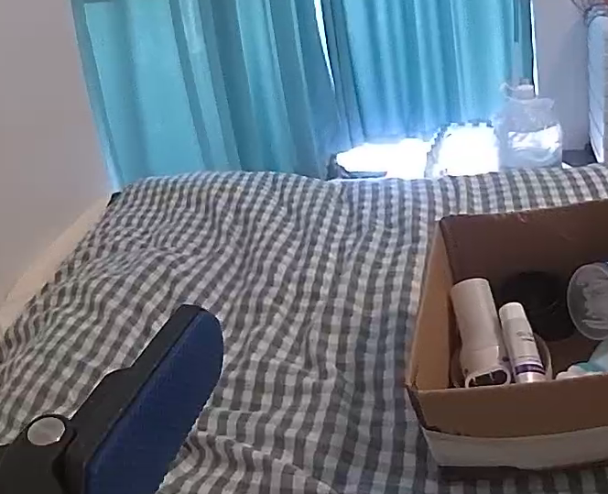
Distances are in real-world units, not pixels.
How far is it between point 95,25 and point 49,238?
47.8cm

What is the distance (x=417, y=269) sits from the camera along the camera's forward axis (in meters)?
0.571

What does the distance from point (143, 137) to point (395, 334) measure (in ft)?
3.118

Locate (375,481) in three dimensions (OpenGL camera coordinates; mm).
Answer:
(43, -171, -384)

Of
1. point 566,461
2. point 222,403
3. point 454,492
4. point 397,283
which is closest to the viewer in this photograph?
point 566,461

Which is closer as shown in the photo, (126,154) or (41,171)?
(41,171)

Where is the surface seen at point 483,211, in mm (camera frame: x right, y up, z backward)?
(208, 40, -631)

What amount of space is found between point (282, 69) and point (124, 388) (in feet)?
6.456

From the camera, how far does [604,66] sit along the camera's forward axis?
1.737m

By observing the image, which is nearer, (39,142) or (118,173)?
(39,142)

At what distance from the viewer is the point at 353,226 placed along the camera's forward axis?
68.4cm

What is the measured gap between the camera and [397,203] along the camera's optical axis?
0.690 m

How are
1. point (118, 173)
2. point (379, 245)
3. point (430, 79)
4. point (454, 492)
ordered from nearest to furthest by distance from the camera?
1. point (454, 492)
2. point (379, 245)
3. point (118, 173)
4. point (430, 79)

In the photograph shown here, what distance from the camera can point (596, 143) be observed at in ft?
6.666

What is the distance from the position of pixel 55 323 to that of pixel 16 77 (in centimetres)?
43.5

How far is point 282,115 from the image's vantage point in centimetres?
195.5

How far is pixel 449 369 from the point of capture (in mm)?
429

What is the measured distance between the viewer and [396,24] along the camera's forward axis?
7.688ft

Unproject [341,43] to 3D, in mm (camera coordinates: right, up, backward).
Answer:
(146, 905, -2415)

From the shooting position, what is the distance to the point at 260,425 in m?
0.440

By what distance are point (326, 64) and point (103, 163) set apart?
5.405ft

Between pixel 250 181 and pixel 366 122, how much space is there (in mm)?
1870
